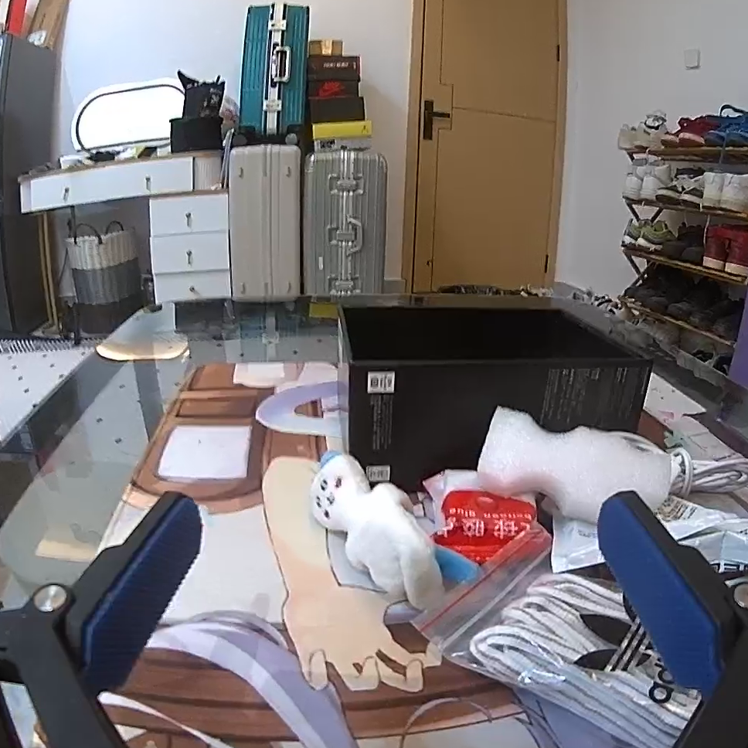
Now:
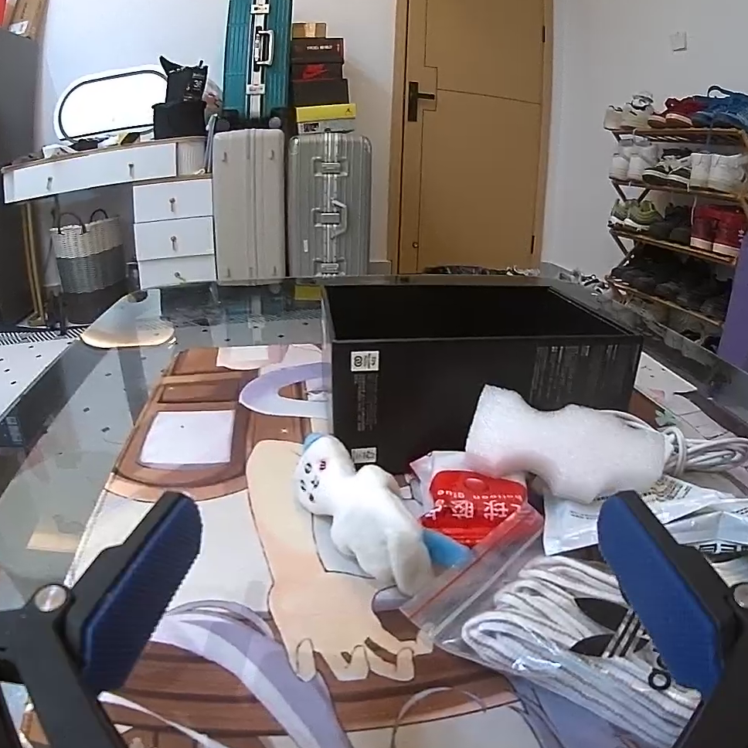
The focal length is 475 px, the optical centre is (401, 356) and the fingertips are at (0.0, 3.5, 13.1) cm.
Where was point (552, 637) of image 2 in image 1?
[558, 652]
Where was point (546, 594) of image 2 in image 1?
[553, 610]
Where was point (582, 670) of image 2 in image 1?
[585, 683]
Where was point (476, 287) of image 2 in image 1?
[489, 310]
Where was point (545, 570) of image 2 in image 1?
[552, 587]
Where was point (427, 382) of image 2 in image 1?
[441, 403]
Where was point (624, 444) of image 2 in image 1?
[632, 465]
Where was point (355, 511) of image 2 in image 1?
[369, 528]
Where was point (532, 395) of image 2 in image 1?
[542, 416]
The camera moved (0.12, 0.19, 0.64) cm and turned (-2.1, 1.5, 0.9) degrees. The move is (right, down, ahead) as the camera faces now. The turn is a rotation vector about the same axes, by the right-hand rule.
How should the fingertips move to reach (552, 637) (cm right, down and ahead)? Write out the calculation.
Same point in image 1: (558, 652)
Lens distortion: too large to triangulate
Estimated depth ≈ 12.9 cm
Right of the camera ≈ 4.9 cm
Down from the camera ≈ 9.1 cm
From the fingertips = (right, down, depth) - fingertips = (4.9, 9.1, 12.9) - (0.0, 3.5, 13.1) = (4.9, 5.6, -0.2) cm
If I closed now, would that point be between the fingertips? no
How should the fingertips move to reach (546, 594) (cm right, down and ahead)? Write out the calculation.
Same point in image 1: (553, 610)
Lens distortion: too large to triangulate
Estimated depth ≈ 14.8 cm
Right of the camera ≈ 5.2 cm
Down from the camera ≈ 8.5 cm
From the fingertips = (right, down, depth) - fingertips = (5.2, 8.5, 14.8) - (0.0, 3.5, 13.1) = (5.2, 5.0, 1.7) cm
If I closed now, would that point be between the fingertips? no
